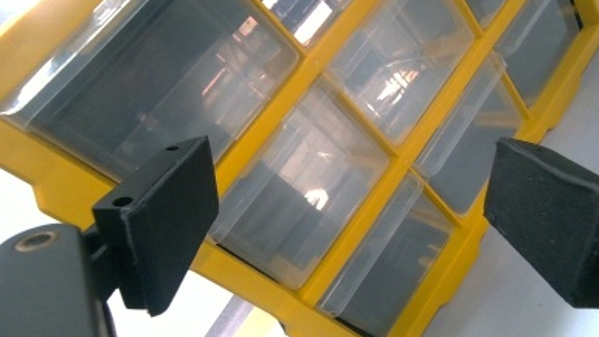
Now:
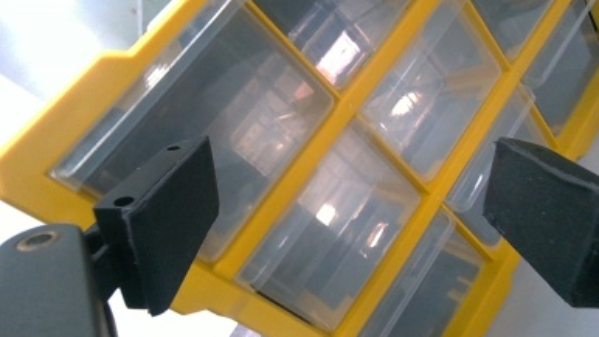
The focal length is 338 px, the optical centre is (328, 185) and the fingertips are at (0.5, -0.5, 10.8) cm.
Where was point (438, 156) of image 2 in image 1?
[407, 120]
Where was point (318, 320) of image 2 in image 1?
[284, 278]
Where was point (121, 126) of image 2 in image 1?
[71, 66]
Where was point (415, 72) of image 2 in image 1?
[383, 31]
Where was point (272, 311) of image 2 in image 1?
[235, 265]
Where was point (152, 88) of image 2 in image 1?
[102, 28]
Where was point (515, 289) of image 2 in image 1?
[482, 255]
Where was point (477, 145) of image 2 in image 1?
[447, 111]
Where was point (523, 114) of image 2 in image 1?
[494, 80]
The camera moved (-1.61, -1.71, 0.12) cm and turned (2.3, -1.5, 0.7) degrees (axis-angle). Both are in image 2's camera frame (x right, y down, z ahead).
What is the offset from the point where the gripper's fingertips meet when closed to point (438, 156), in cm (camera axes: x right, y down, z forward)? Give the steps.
In image 1: (407, 120)
Lens distortion: small
Without the rotation = (407, 120) rotated by (-2.3, 1.5, -0.7) degrees = (415, 133)
Shift in x = 415 - 438 = -23 px
Pixels from centre = 415 - 328 = 87 px
Depth = (focal length · move right - pixels from centre · move ahead) / shift = (338 · (-1.61) - 87 · 0.12) / (-23) = (-544.18 - 10.44) / (-23) = -554.62 / (-23) = 24.1 cm
Right of the camera = (x - centre x) · depth / focal length = (438 - 328) · 24.1 / 338 = 7.8 cm
Down from the camera = (y - centre y) · depth / focal length = (156 - 185) · 24.1 / 338 = -2.1 cm
Offset = (right, down, depth) - fingertips = (7.8, -2.1, 24.1) - (0.5, -0.5, 10.8) = (7.3, -1.6, 13.3) cm
If I closed now, would that point be between the fingertips? no
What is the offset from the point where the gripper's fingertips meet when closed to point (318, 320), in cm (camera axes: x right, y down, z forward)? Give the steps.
In image 1: (284, 278)
Lens distortion: small
Without the rotation = (284, 278) rotated by (-2.3, 1.5, -0.7) degrees = (294, 293)
Shift in y = 293 - 320 = -27 px
Pixels from centre = 293 - 185 = 108 px
Depth = (focal length · move down - pixels from centre · move ahead) / shift = (338 · (-1.71) - 108 · 0.12) / (-27) = (-577.98 - 12.96) / (-27) = -590.94 / (-27) = 21.9 cm
Right of the camera = (x - centre x) · depth / focal length = (318 - 328) · 21.9 / 338 = -0.6 cm
Down from the camera = (y - centre y) · depth / focal length = (320 - 185) · 21.9 / 338 = 8.7 cm
Offset = (right, down, depth) - fingertips = (-0.6, 8.7, 21.9) - (0.5, -0.5, 10.8) = (-1.1, 9.2, 11.1) cm
If I closed now, would that point be between the fingertips? no
